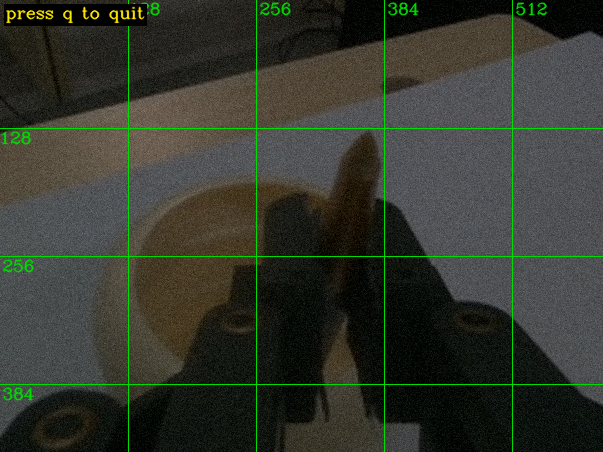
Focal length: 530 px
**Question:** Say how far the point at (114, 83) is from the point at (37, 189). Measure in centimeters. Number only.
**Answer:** 138.4

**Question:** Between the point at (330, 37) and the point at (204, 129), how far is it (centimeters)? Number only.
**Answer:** 177.0

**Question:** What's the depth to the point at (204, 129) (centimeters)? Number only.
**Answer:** 39.6

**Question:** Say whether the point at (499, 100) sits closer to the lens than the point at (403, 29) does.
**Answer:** yes

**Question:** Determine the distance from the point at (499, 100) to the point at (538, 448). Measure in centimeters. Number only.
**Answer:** 43.7

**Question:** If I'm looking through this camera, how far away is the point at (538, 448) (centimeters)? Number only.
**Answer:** 5.3

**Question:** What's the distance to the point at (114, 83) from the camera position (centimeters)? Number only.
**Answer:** 157.9

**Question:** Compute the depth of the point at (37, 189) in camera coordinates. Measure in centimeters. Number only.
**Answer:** 32.6

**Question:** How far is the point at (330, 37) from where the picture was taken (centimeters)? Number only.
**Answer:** 202.6

